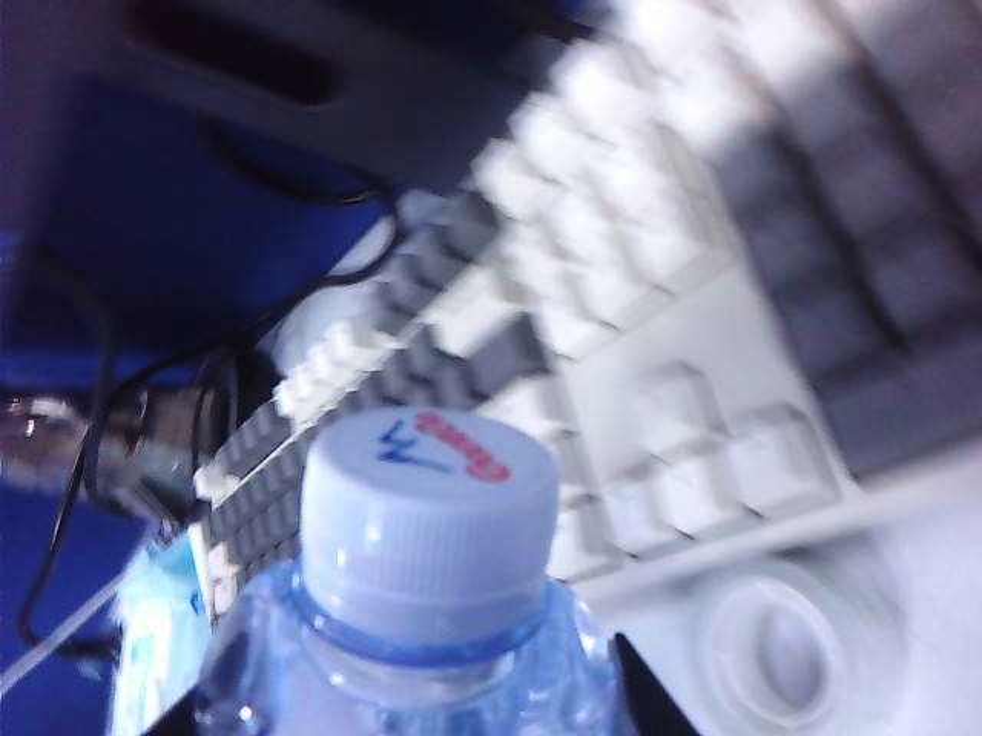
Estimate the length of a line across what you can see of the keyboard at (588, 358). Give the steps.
Real span ≈ 15.0 cm
Edge pixels: (581, 41), (594, 602)
Span in pixels = √((594 − 581)² + (602 − 41)²) = 561 px
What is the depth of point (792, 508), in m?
0.15
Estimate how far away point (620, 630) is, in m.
0.22
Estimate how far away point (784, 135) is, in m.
0.14
